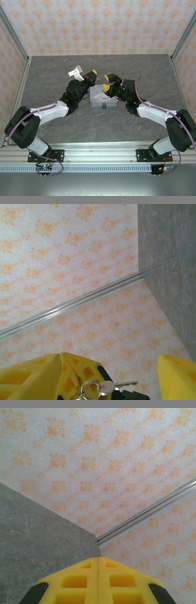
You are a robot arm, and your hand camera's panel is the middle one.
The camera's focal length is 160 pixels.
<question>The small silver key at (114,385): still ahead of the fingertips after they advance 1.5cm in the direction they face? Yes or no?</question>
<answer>yes</answer>
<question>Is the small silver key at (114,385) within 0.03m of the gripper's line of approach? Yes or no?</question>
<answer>no</answer>
